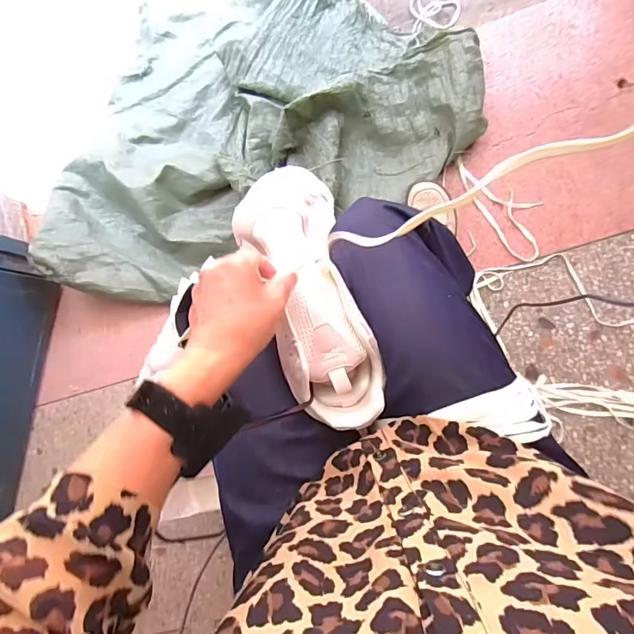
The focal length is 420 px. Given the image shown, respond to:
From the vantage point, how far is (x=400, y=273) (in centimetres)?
40.6

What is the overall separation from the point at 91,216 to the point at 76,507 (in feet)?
2.84

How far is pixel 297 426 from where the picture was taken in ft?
1.37

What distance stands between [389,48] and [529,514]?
0.92 meters

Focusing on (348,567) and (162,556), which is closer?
(348,567)

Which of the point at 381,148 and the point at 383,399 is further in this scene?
the point at 381,148

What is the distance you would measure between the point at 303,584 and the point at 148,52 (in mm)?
1151

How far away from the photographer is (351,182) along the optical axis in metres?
0.90

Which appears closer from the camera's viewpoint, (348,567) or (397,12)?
(348,567)

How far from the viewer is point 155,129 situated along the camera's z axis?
3.134 feet

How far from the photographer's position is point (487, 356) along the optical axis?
15.82 inches

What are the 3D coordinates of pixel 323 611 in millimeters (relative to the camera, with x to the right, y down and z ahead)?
(4, 154, 222)

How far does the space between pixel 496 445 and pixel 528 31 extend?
924 millimetres

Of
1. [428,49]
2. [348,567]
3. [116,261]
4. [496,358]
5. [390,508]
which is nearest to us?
[348,567]

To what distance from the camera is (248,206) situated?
43.8 cm

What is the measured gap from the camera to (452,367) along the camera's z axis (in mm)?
390

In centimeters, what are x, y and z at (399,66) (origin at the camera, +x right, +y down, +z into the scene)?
(16.8, -51.1, 86.3)

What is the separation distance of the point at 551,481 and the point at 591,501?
2.7cm

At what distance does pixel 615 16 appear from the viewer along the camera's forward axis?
2.833ft

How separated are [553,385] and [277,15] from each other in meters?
0.94

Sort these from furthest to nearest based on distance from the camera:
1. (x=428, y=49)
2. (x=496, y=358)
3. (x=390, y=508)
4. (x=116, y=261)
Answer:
(x=116, y=261) → (x=428, y=49) → (x=496, y=358) → (x=390, y=508)

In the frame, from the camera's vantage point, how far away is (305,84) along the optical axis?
2.920 ft

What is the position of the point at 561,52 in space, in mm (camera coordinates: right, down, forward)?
(501, -543, 869)
